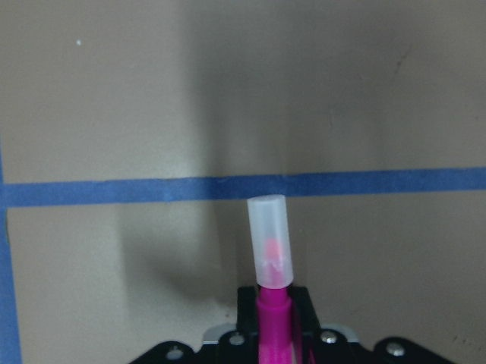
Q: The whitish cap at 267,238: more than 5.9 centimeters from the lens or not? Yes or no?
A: Yes
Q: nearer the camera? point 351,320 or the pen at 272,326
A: The pen at 272,326
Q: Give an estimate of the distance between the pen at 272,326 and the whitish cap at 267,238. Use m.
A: 0.032 meters
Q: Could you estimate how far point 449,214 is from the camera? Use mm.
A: 154 millimeters
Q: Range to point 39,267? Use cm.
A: 14.9 centimeters
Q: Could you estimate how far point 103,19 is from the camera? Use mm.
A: 140 millimeters
